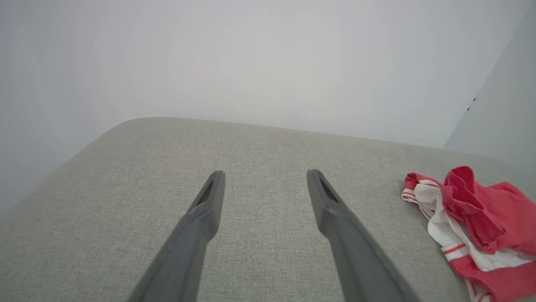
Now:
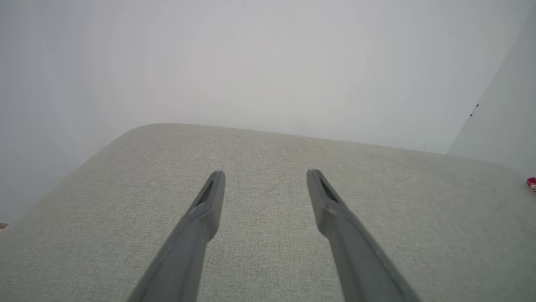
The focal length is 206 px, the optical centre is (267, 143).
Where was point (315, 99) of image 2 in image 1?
[312, 92]
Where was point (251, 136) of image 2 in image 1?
[246, 131]
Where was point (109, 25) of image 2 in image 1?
[95, 13]
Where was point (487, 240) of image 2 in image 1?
hidden
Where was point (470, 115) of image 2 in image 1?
[467, 109]
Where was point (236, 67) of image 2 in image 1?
[230, 58]
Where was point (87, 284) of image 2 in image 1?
[69, 293]
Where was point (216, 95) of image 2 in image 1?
[209, 87]
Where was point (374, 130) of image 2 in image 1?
[371, 124]
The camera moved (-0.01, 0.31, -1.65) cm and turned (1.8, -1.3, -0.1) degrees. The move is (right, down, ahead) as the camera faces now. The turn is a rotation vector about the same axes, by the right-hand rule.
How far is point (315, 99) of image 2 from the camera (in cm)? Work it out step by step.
Same point in image 1: (312, 92)
Lens distortion: small
With the camera's turn undone = (312, 92) rotated by (-1.8, 1.3, 0.1) degrees = (317, 99)
Shift in x = 317 - 315 = 2 px, too small to triangulate
Depth: about 63.6 cm
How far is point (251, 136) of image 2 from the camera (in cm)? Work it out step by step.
Same point in image 1: (246, 131)
Lens distortion: small
With the camera's turn undone = (246, 131) rotated by (-1.8, 1.3, 0.1) degrees = (251, 137)
Shift in y = 137 - 136 = 1 px, too small to triangulate
Depth: about 47.5 cm
